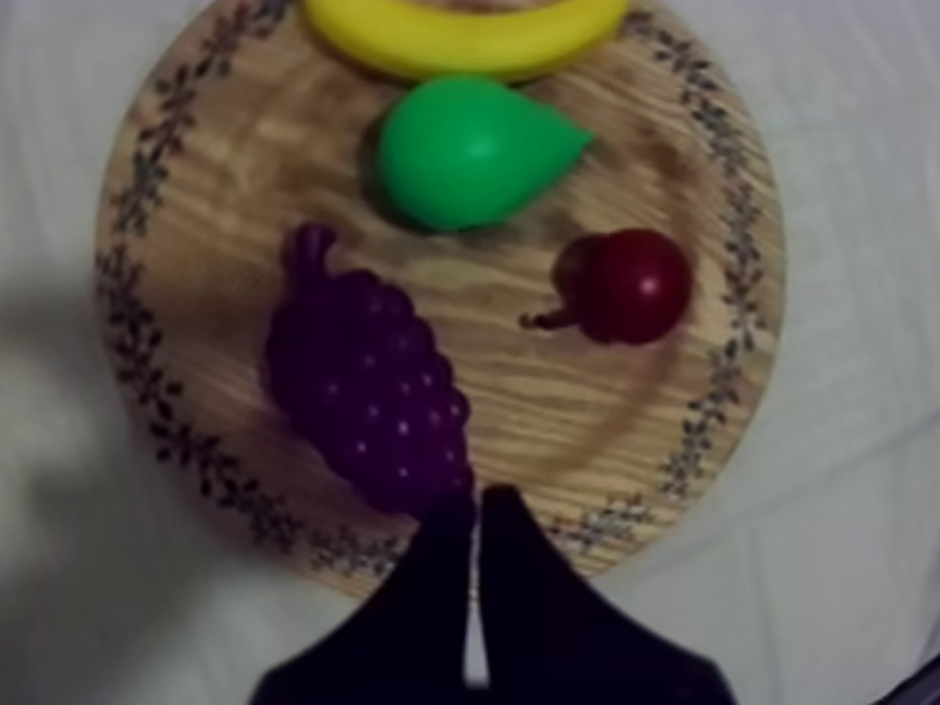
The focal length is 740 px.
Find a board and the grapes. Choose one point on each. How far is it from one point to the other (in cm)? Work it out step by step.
Board: pixel (578, 419), depth ≈ 33.8 cm
Grapes: pixel (371, 390), depth ≈ 27.9 cm
Gap across the image ≈ 9.0 cm
Depth gap = 33.8 − 27.9 = 5.9 cm
Distance = √(gap across the image² + depth gap²) = √(9.0² + 5.9²) = 10.8 cm
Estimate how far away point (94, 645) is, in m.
0.306
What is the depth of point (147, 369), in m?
0.301
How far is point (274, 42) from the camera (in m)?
0.310
